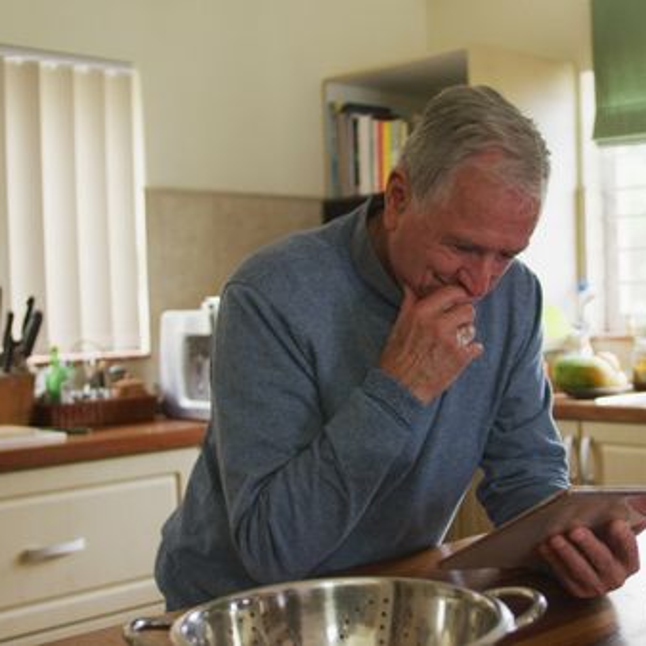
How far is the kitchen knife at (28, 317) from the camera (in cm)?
315.9
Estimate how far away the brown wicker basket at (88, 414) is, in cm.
320.7
